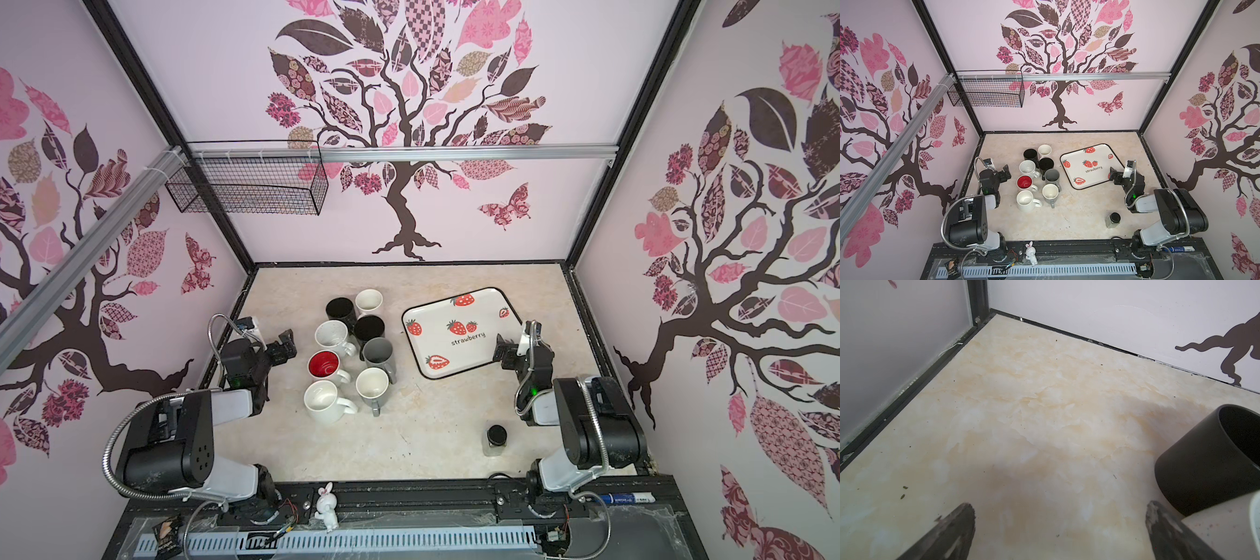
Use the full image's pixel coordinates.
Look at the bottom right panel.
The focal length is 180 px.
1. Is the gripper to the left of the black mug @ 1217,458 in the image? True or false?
True.
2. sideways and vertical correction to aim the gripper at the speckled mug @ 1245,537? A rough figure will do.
Right by 11 cm, down by 2 cm.
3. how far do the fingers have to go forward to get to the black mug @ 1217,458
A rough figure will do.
About 6 cm.
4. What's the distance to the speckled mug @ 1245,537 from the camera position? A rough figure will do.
About 11 cm.
